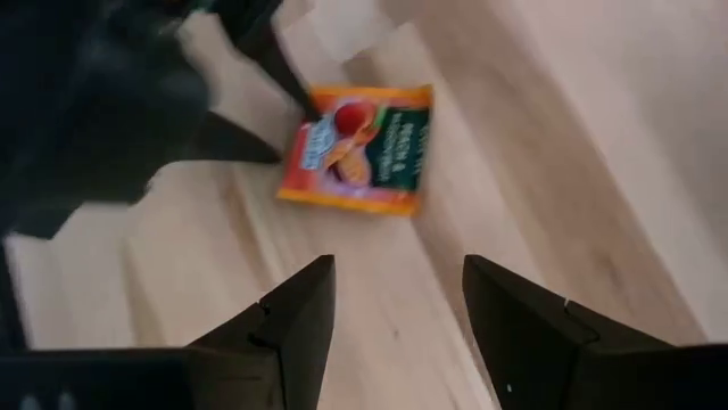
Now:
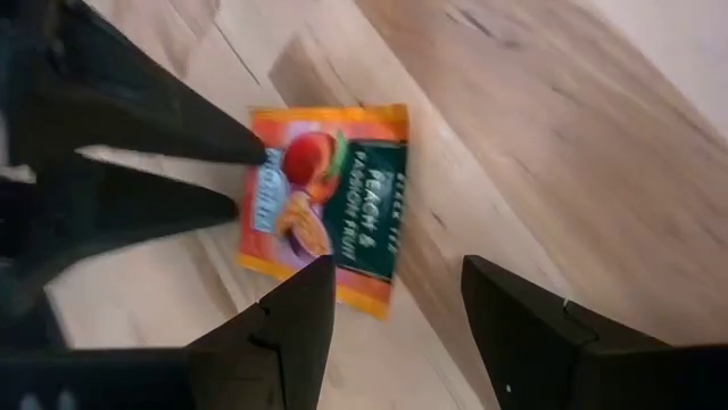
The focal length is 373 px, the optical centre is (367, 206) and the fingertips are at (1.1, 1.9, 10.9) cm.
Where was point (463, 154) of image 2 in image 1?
[473, 148]
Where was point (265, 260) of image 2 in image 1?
[309, 190]
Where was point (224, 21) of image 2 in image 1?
[312, 16]
